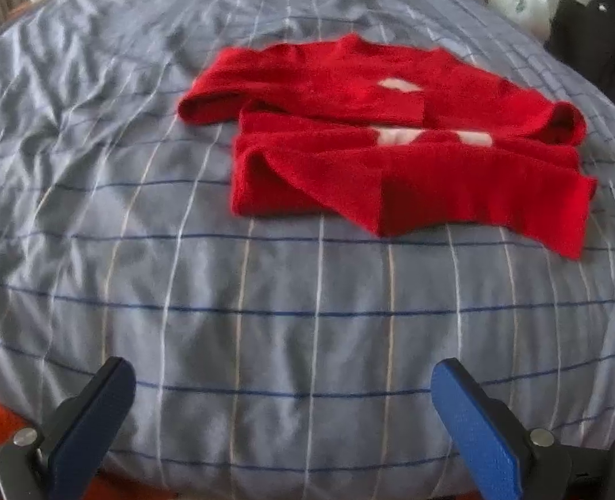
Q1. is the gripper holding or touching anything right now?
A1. No, the jaws are open and nothing is between them.

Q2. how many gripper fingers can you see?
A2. Two

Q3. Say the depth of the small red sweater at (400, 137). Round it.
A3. Its depth is about 28 cm.

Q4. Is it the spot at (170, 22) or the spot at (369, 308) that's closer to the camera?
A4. The spot at (369, 308) is closer.

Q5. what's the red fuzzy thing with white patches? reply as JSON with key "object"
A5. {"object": "sweater"}

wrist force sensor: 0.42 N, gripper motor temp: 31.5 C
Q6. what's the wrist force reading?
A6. 0.42 N

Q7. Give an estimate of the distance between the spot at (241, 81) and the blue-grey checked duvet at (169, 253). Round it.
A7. Around 19 cm, point to point.

